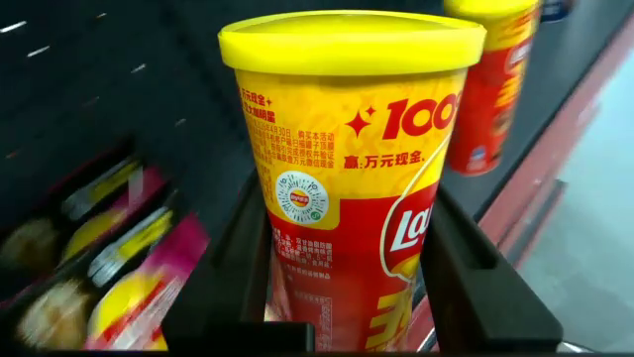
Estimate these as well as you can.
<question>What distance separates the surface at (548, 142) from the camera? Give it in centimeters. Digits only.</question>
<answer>40.4</answer>
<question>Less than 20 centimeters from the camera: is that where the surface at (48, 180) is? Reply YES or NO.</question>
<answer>NO.</answer>
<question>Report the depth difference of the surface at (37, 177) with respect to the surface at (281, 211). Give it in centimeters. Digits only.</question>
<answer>23.4</answer>
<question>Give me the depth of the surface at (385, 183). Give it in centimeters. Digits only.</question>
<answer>7.5</answer>
